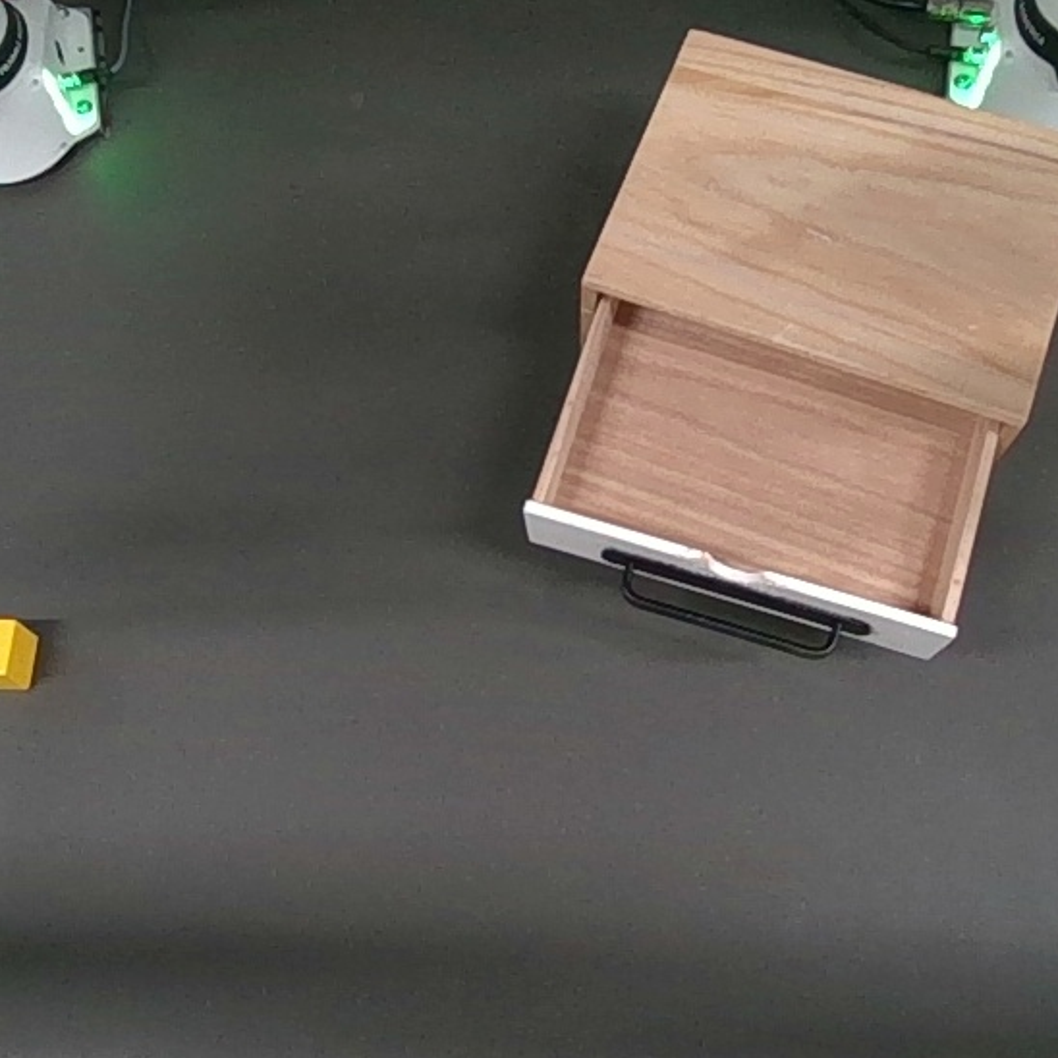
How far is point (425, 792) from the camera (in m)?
1.04
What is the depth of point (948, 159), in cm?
97.9
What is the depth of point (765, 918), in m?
0.99
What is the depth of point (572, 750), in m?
1.04
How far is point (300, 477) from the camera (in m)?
1.14
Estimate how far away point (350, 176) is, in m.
1.25
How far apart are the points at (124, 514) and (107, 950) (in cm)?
37.5
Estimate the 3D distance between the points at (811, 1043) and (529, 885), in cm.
24.4
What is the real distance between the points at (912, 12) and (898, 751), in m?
0.76
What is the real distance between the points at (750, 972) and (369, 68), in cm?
92.9
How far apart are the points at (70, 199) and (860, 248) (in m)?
0.77
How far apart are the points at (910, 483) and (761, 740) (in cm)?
24.1
